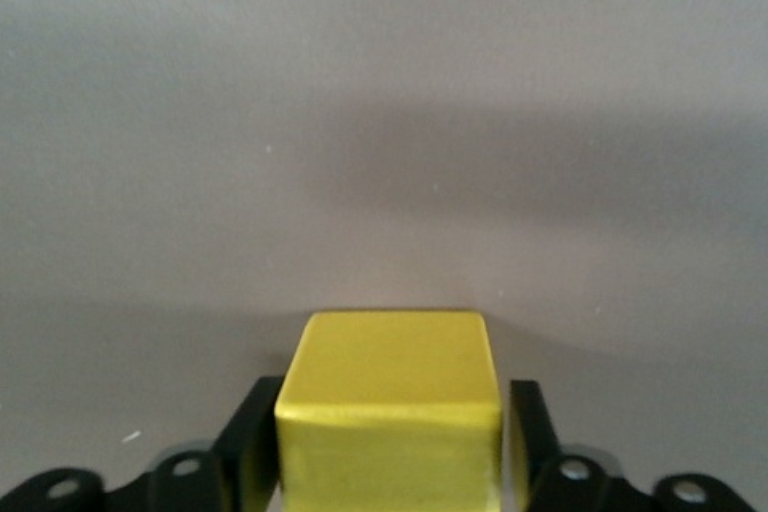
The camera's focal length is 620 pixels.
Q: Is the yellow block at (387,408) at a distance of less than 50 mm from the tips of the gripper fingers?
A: Yep
